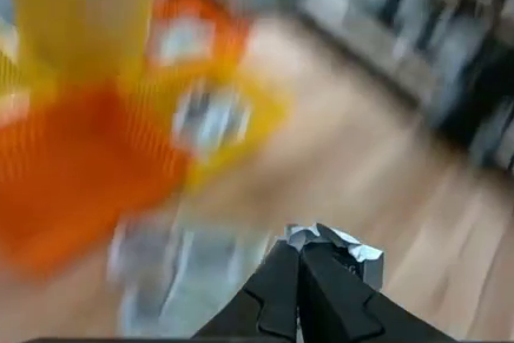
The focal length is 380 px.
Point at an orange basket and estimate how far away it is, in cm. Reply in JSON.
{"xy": [73, 164], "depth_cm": 33.3}
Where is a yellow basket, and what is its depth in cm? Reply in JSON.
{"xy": [170, 81], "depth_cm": 38.7}
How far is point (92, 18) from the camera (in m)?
0.281
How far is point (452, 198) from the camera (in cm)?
53.0
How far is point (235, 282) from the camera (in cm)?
32.0
